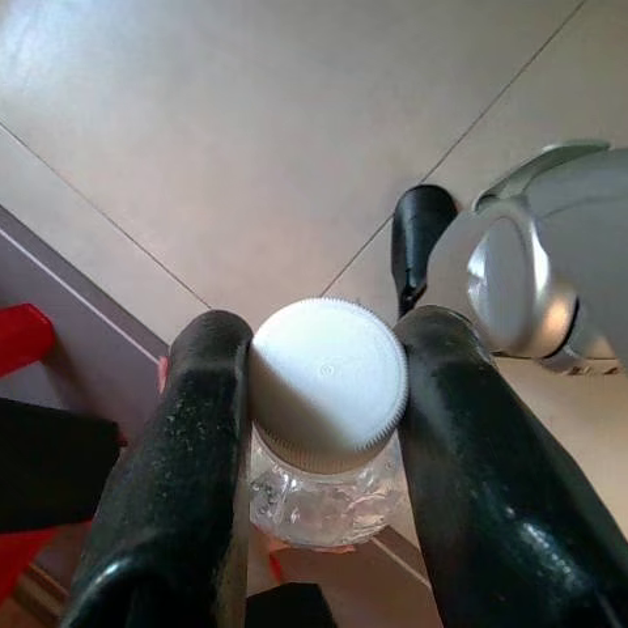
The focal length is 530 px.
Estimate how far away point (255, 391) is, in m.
0.086
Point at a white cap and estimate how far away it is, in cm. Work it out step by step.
Location: (327, 378)
Edge pixels: (328, 298), (328, 472)
Size in the image = 472 - 298 = 174 px
Real size ~ 2.9 cm
Depth = focal length * real size / size in the image = 530 * 2.9 / 174 = 8.8 cm
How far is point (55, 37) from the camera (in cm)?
63.1
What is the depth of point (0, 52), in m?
0.651
